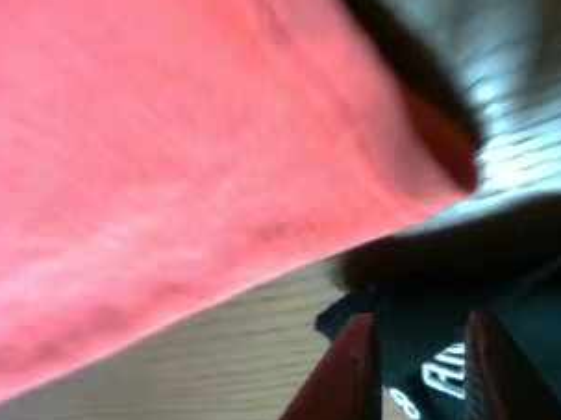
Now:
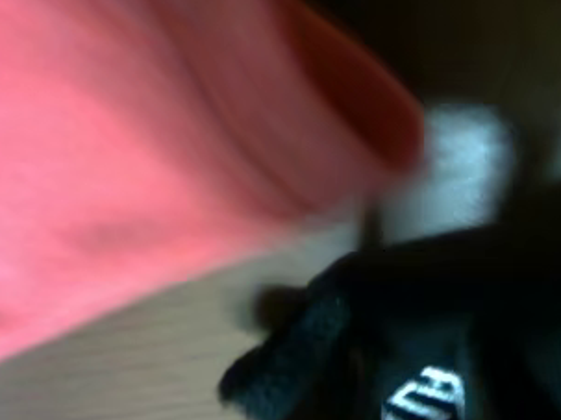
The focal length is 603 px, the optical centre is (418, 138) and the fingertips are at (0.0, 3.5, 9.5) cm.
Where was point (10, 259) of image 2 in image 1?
[204, 247]
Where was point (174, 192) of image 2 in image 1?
[329, 203]
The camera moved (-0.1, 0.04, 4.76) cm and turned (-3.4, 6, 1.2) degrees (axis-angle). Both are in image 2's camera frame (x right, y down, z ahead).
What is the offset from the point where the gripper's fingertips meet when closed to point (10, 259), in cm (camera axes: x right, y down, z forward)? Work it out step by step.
In image 1: (204, 247)
Lens distortion: small
Corrected for the turn = (204, 247) rotated by (3.4, -6, -1.2) degrees = (134, 220)
Parallax in x = 134 − 10 = 124 px
Pixels from centre = 134 − 418 = -284 px
Depth = (focal length × move right − pixels from centre × move ahead) ÷ parallax = (603 × (-0.1) − (-284) × 4.76) ÷ 124 = (-60.3 − (-1351.84)) ÷ 124 = 1291.54 ÷ 124 = 10.4 cm
Right of the camera = (x − centre x) × depth ÷ focal length = (10 − 418) × 10.4 ÷ 603 = -7.0 cm
Down from the camera = (y − centre y) × depth ÷ focal length = (259 − 138) × 10.4 ÷ 603 = 2.1 cm
Offset = (right, down, depth) − fingertips = (-7.0, 2.1, 10.4) − (0.0, 3.5, 9.5) = (-7.0, -1.4, 0.9) cm
Would the fingertips close on that exact spot? no
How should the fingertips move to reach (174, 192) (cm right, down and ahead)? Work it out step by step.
In image 1: (329, 203)
Lens distortion: small
Corrected for the turn = (329, 203) rotated by (3.4, -6, -1.2) degrees = (265, 170)
Parallax in x = 265 − 174 = 91 px
Pixels from centre = 265 − 418 = -153 px
Depth = (focal length × move right − pixels from centre × move ahead) ÷ parallax = (603 × (-0.1) − (-153) × 4.76) ÷ 91 = (-60.3 − (-728.28)) ÷ 91 = 667.98 ÷ 91 = 7.3 cm
Right of the camera = (x − centre x) × depth ÷ focal length = (174 − 418) × 7.3 ÷ 603 = -3.0 cm
Down from the camera = (y − centre y) × depth ÷ focal length = (192 − 138) × 7.3 ÷ 603 = 0.7 cm
Offset = (right, down, depth) − fingertips = (-3.0, 0.7, 7.3) − (0.0, 3.5, 9.5) = (-3.0, -2.8, -2.2) cm
Would the fingertips close on that exact spot? no
